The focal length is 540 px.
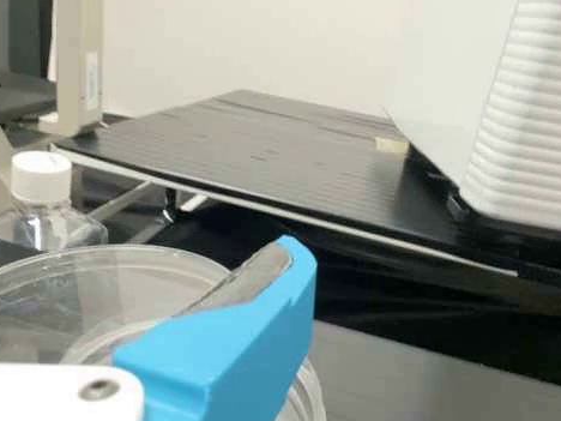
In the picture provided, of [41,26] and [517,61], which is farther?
[41,26]

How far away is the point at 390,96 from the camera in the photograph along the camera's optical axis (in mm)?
728

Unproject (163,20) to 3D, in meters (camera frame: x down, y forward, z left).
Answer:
(-0.397, 1.124, 0.245)

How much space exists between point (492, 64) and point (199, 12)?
2.798 feet

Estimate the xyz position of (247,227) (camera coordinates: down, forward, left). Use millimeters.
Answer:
(27, 853, 52)

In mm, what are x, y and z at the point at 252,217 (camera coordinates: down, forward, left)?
(12, 893, 47)

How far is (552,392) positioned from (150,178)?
0.344 meters

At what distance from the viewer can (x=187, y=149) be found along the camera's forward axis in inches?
21.58

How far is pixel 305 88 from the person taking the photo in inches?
43.29

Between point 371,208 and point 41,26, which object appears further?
point 41,26

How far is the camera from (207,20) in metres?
1.103

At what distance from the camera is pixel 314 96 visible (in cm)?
110.0

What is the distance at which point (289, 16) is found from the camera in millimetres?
1063

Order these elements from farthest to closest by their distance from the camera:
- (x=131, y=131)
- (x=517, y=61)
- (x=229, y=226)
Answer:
(x=229, y=226), (x=131, y=131), (x=517, y=61)

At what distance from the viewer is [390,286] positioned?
0.733 meters

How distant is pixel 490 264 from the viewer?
0.425m

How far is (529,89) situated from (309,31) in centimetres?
79.7

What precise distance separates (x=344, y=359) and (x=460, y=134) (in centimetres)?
22.8

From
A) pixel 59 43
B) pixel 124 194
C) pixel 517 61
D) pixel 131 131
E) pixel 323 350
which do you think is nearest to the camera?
pixel 323 350

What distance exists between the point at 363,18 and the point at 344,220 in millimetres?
717

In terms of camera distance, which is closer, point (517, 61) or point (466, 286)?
point (517, 61)

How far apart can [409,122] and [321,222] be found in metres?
0.214

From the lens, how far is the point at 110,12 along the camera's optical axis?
3.754 feet
